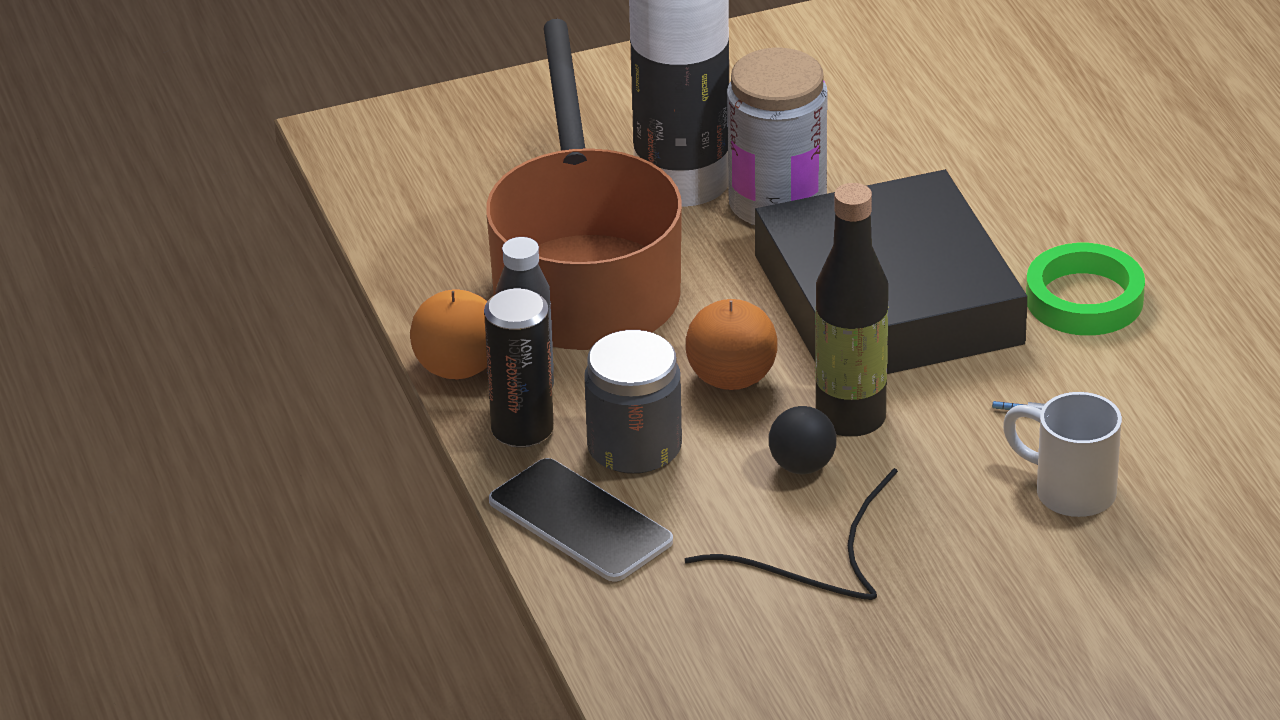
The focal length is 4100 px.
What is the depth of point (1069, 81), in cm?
385.7
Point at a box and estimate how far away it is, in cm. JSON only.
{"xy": [919, 263], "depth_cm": 355.0}
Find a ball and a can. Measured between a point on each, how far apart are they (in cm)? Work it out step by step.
Ball: pixel (802, 440), depth ≈ 337.7 cm
Can: pixel (519, 367), depth ≈ 339.3 cm
Offset in the image plane ≈ 24.1 cm
Depth offset = 339.3 - 337.7 = 1.6 cm
Distance = √(offset in the image plane² + depth offset²) = √(24.1² + 1.6²) = 24.2 cm
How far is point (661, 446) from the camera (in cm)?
340.5
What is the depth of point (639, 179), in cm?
362.3
